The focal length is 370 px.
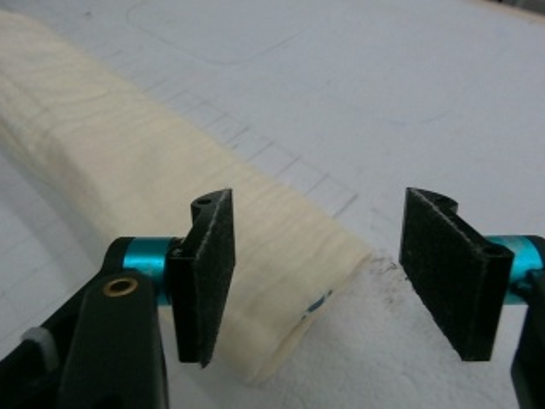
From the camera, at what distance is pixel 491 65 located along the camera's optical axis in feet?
0.862

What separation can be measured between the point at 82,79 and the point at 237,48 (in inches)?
4.59

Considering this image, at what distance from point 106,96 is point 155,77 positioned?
0.060 meters

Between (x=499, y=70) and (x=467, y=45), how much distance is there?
0.126 ft

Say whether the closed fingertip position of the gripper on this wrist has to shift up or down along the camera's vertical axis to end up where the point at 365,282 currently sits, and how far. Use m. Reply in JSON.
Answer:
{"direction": "down", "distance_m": 0.026}

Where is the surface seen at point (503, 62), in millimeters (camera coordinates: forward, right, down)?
(266, 170, -104)

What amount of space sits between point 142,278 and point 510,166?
0.203m

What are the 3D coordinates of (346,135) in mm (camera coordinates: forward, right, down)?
(215, 43, -40)

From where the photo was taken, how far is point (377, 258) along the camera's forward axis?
162 millimetres

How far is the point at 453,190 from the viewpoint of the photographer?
0.187m

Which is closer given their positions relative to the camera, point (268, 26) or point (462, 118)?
point (462, 118)

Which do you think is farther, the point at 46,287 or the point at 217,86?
the point at 217,86

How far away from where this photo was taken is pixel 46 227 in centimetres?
17.5

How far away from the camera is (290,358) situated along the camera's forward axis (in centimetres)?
13.6

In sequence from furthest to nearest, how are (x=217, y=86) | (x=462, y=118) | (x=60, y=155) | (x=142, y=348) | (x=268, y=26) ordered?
(x=268, y=26)
(x=217, y=86)
(x=462, y=118)
(x=60, y=155)
(x=142, y=348)

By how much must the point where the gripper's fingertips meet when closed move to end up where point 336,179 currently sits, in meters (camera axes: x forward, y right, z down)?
(0.080, 0.022, -0.019)

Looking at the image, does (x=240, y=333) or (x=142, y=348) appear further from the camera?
(x=240, y=333)

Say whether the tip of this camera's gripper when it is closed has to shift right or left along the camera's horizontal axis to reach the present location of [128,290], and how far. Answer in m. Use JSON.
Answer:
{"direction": "left", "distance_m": 0.037}

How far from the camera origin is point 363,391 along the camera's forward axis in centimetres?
12.8

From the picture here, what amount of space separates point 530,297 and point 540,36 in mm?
319

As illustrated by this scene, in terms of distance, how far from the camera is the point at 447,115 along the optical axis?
0.226 m

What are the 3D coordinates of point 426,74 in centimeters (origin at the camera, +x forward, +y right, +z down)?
(25.6, 10.8, -9.1)

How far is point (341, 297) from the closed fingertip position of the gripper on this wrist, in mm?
52

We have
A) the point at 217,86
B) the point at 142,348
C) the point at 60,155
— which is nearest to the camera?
the point at 142,348

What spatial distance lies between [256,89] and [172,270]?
19.5cm

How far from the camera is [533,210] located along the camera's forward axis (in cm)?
17.8

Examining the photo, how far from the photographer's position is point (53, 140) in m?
0.178
